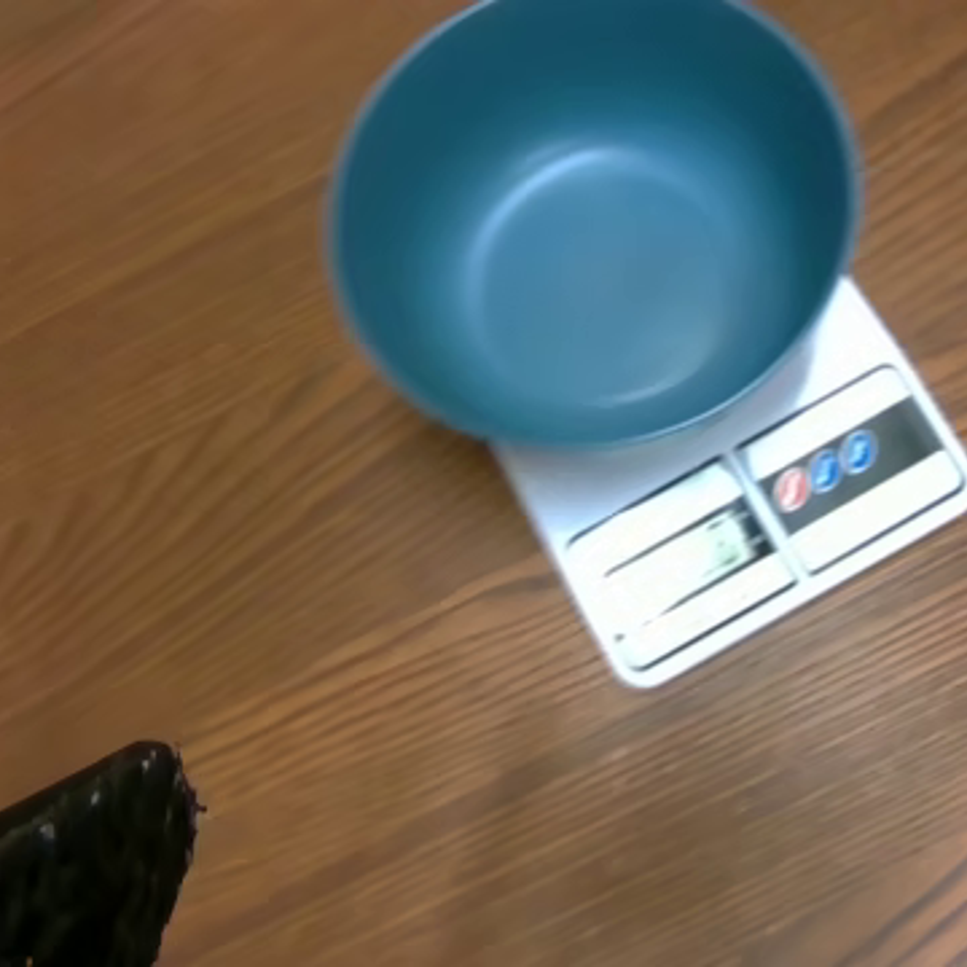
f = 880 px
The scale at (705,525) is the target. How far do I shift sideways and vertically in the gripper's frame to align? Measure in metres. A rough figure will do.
right by 0.03 m; down by 0.08 m
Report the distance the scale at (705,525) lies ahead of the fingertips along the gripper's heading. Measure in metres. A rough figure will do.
0.22 m
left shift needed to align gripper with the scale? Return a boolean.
false
